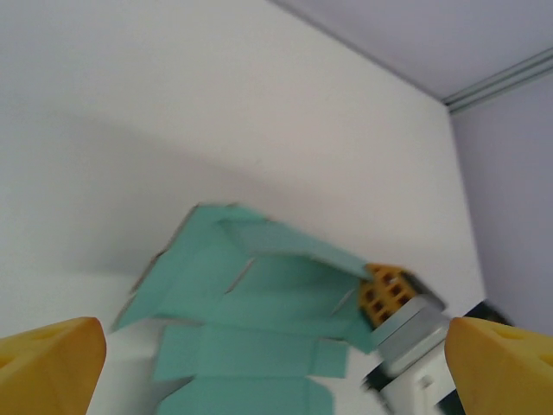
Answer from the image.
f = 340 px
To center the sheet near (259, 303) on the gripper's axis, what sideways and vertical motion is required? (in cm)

Left: 1.6 cm / down: 12.2 cm

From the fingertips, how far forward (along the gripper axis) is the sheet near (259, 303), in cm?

14.8 cm

